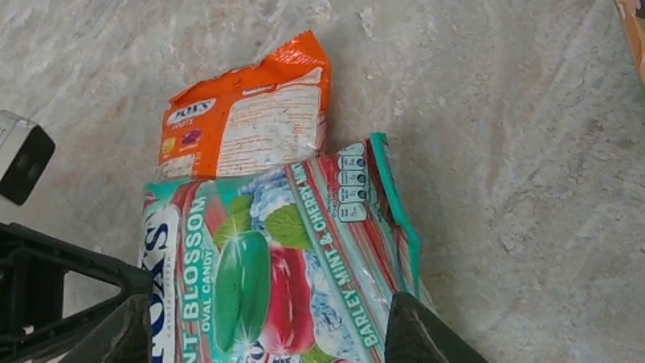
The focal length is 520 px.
the mint packet seen at (274, 305) ahead of fingertips along the approach axis	9 cm
